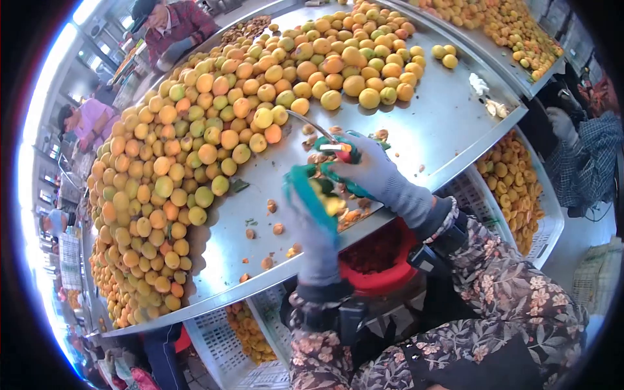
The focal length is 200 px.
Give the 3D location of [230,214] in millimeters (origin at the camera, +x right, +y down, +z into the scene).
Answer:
(-202, 47, 394)

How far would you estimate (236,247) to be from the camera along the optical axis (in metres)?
0.373

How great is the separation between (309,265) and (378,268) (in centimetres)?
43.4

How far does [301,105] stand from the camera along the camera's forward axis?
1.360ft

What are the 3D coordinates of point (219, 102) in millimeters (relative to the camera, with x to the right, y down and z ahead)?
(-254, -215, 399)

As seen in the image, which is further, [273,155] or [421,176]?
[273,155]

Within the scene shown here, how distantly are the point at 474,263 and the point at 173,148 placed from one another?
2.010 feet

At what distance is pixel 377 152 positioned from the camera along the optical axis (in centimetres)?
24.7

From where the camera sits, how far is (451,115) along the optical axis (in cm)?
37.3

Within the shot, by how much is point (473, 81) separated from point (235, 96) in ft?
2.061

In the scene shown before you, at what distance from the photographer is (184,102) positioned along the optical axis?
14.42 inches

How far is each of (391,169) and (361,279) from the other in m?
0.430

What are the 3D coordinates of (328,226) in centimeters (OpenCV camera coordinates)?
(0.4, 4.1, 23.5)

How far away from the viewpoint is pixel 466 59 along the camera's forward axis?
14.90 inches

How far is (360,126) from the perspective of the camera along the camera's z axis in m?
0.417

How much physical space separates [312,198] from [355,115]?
0.272 m

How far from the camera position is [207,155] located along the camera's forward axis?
15.17 inches

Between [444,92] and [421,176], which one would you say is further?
[444,92]

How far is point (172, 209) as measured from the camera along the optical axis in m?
0.374

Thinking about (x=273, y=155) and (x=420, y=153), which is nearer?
(x=420, y=153)

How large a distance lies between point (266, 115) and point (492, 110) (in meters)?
0.550
